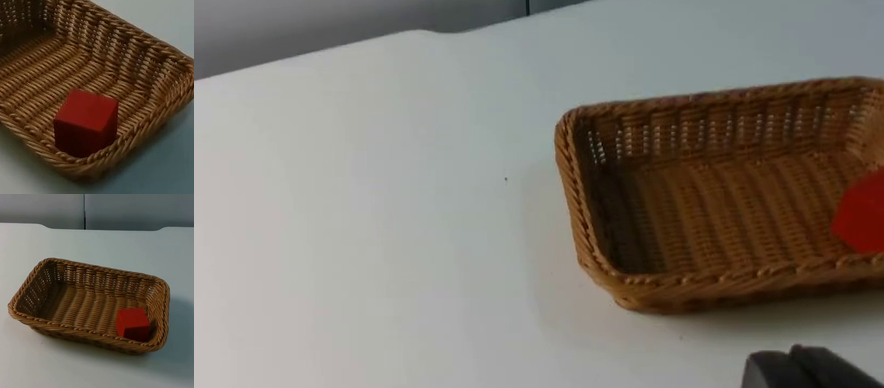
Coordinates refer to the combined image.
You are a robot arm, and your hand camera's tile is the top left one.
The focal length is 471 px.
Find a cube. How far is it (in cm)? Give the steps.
Position in the image: (84, 122)
Opposite edges: (55, 118), (117, 133)
Size in pixels = √((117 - 55)² + (133 - 118)²) = 64 px
Physical size ≈ 6.4 cm
Depth = focal length × physical size / size in pixels = 471 × 6.4 / 64 = 47.1 cm
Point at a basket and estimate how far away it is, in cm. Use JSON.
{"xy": [115, 22], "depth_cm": 54.7}
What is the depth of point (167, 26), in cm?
65.7
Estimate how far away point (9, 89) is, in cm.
55.3
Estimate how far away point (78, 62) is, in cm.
58.9
